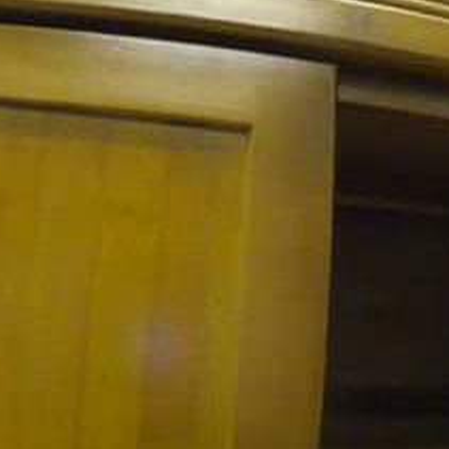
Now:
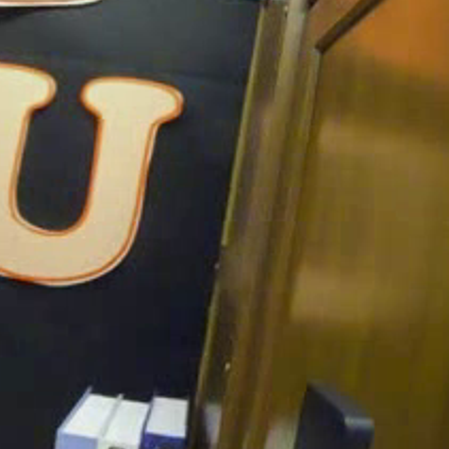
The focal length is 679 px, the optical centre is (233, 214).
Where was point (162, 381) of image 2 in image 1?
out of view
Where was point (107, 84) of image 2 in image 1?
out of view
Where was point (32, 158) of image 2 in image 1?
out of view
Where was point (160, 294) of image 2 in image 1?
out of view
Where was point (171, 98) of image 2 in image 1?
out of view
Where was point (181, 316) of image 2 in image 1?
out of view
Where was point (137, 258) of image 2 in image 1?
out of view
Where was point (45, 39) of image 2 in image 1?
out of view
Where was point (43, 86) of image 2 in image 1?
out of view
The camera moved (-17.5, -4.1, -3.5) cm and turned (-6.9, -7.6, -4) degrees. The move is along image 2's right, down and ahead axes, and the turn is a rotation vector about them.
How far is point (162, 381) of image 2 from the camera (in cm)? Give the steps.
Match in image 1: out of view, so can't triangulate
Depth ~ 88.4 cm
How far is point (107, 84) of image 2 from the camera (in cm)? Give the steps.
Match in image 1: out of view, so can't triangulate
Depth ~ 87.7 cm
